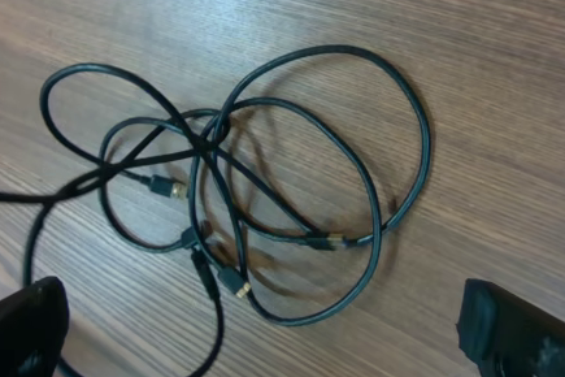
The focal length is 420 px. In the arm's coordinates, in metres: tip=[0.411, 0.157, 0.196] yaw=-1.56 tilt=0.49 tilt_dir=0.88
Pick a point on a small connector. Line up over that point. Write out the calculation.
Small connector: pixel (231, 278)
Spot straight below the gripper: (387, 165)
Gap right in the image ≈ -0.116 m
Gap up in the image ≈ -0.100 m
Image right, in the arm's axes = (cos(yaw), sin(yaw)) = (cos(-1.56), sin(-1.56)) = (0.011, -1.000)
Image up, in the arm's axes = (-sin(yaw), cos(yaw)) = (1.000, 0.011)
Move = gap right * image right + gap up * image up = -0.116 * (0.011, -1.000) + (-0.100) * (1.000, 0.011) = (-0.101, 0.115) m
Target = tip + move = (0.411, 0.157) + (-0.101, 0.115) = (0.310, 0.272) m
Distance to move = sqrt((-0.101)^2 + 0.115^2) = 0.153 m
Lined up already (within 0.02 m)? 0.153 >= 0.02, so no
